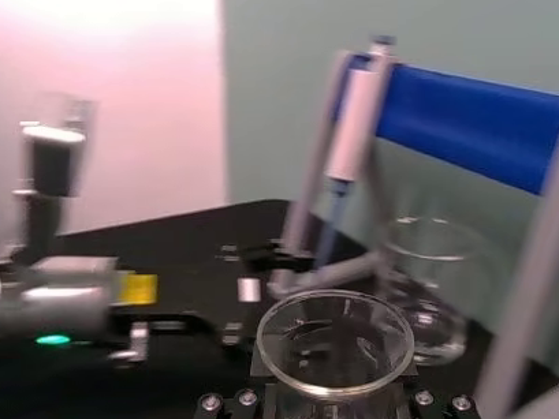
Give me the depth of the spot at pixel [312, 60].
about 30.9 in
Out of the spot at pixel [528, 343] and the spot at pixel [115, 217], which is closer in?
the spot at pixel [528, 343]
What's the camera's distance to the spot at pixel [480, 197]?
about 21.6 in
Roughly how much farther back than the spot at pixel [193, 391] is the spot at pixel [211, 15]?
about 22.0 in
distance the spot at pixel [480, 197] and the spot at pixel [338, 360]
about 16.6 in
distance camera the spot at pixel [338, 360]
about 7.0 in
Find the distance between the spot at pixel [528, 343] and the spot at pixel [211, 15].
about 34.4 in
